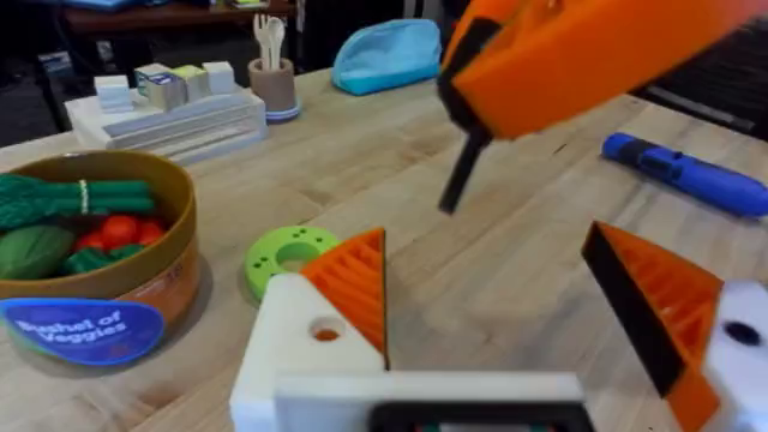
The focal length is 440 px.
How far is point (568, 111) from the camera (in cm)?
8.5
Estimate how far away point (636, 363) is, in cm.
34.8
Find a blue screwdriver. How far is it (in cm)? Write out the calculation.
Location: (724, 187)
Edges: (681, 190), (693, 157)
Span in the image = sqrt((693 - 681)^2 + (190 - 157)^2) = 35 px
Physical span: about 4.3 cm
Distance = focal length * physical span / span in the image = 440 * 4.3 / 35 = 54.1 cm
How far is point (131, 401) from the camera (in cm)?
28.2
